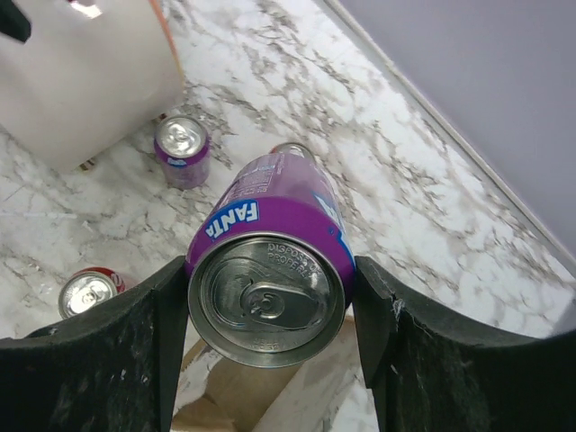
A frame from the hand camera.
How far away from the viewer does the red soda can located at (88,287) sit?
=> Around 350mm.
